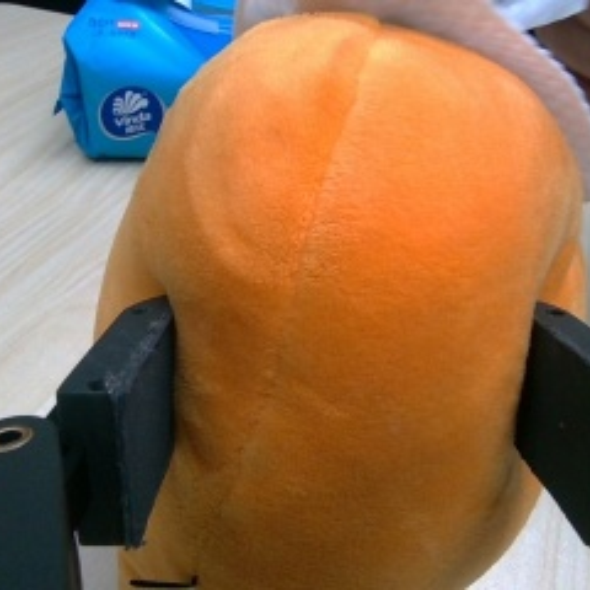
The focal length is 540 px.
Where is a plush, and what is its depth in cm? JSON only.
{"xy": [350, 320], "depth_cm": 7.1}
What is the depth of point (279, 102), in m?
0.075
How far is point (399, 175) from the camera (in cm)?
7.1
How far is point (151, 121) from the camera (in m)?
0.292
